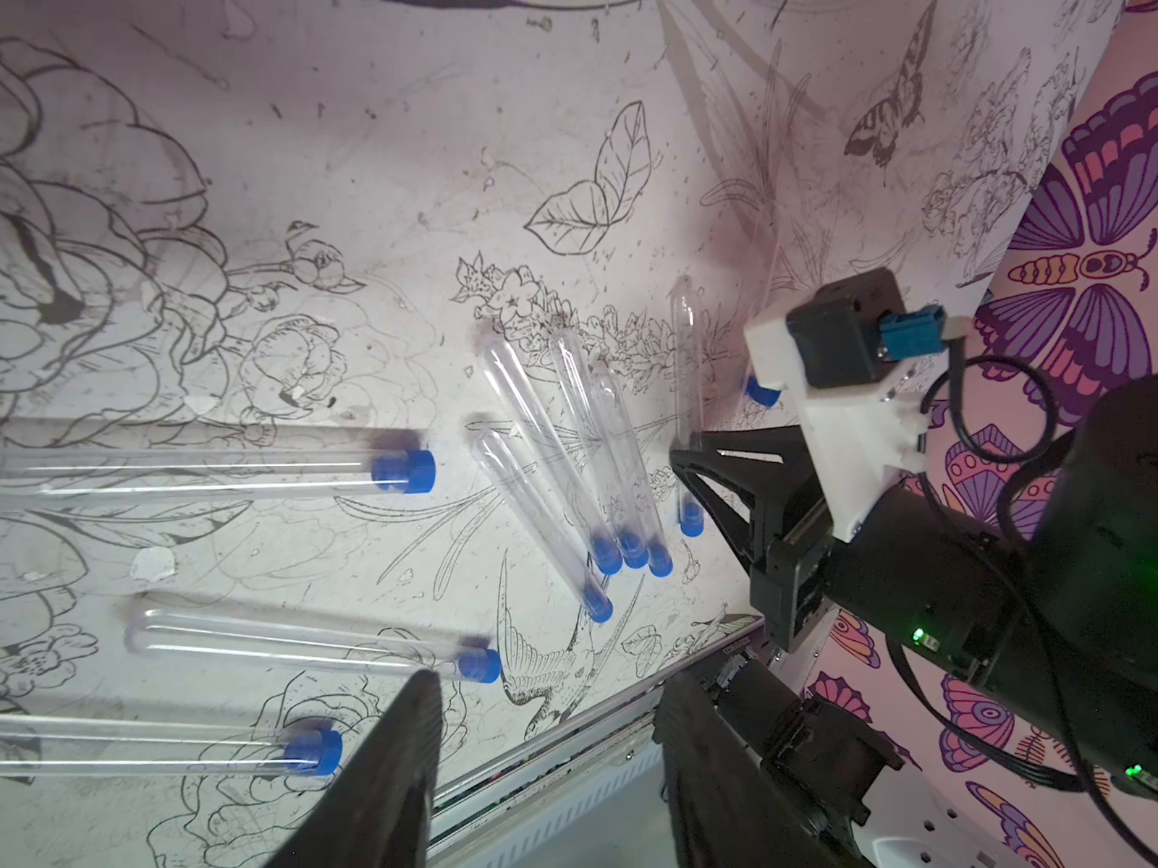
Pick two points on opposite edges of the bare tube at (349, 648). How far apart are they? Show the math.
Actual size ≈ 15.4 cm
Endpoints: (127, 628), (500, 662)
Size in the image = √((500 - 127)² + (662 - 628)²) = 375 px
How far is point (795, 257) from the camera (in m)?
0.292
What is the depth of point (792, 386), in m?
0.190
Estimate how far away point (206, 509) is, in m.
0.155
